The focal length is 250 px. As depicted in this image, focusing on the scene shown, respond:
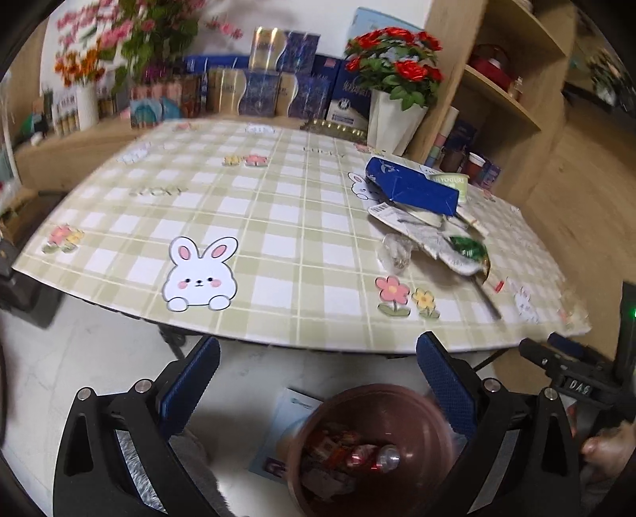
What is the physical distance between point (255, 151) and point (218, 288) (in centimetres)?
31.7

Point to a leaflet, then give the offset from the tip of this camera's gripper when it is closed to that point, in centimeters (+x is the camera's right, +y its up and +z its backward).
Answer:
(285, 429), offset (-7.0, -34.5, -33.8)

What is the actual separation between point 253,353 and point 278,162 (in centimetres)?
51.1

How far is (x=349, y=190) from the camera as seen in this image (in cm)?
38.4

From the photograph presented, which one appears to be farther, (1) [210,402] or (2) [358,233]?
(1) [210,402]

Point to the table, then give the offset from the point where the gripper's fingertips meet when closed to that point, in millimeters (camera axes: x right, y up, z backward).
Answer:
[278,223], offset (-45, 84, -156)

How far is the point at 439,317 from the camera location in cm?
24.2

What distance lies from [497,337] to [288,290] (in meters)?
0.27

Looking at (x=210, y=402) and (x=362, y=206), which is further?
(x=210, y=402)

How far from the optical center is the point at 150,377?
0.51 metres

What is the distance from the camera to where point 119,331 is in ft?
1.84

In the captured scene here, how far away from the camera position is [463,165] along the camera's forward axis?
713 millimetres

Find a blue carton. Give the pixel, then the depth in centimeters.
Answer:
(413, 187), 30.7 centimeters

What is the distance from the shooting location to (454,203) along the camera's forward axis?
1.045 ft

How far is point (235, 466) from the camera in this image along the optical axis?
1.365 feet

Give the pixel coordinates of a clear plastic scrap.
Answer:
(396, 249)

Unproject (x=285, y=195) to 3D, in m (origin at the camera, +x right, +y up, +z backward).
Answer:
(-0.043, 0.097, -0.332)

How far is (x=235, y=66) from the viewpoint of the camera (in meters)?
0.63

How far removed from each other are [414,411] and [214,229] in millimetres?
402

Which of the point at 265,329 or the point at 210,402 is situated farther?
the point at 210,402

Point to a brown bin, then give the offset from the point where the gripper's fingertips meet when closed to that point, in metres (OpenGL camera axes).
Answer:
[413,418], offset (0.167, -0.229, -0.205)

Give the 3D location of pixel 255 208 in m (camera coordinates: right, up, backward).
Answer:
(-0.076, 0.071, -0.298)
